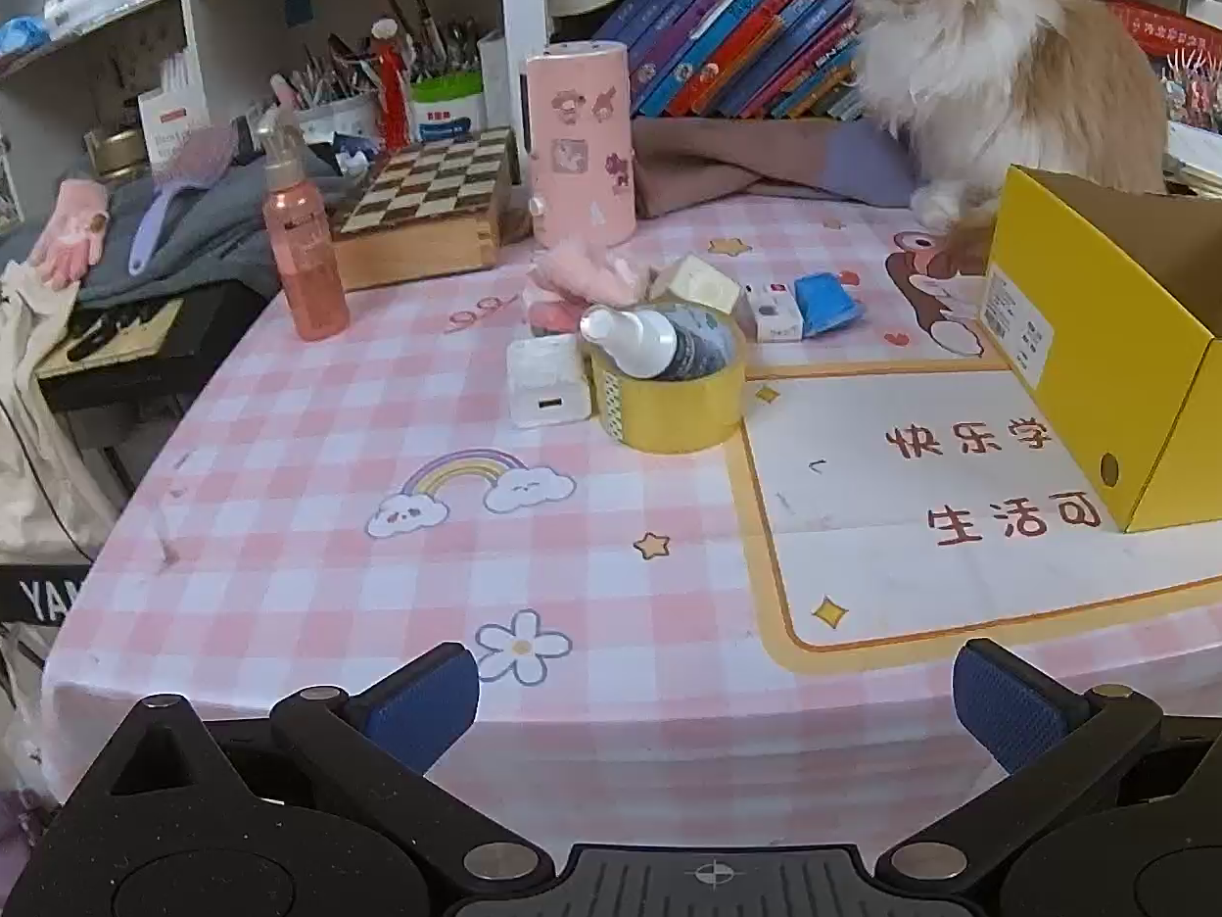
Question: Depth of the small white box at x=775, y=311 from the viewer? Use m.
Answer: Estimated at 0.473 m.

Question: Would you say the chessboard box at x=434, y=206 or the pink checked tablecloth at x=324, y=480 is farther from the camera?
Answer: I think the chessboard box.

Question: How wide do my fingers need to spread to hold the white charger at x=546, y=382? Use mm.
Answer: About 44 mm.

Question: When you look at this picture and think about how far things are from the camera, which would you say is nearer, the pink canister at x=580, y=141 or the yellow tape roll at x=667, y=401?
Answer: The yellow tape roll is nearer the lens.

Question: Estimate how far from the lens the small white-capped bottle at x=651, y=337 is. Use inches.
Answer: Its depth is about 13.6 in.

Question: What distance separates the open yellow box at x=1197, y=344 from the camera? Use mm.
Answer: Roughly 272 mm.

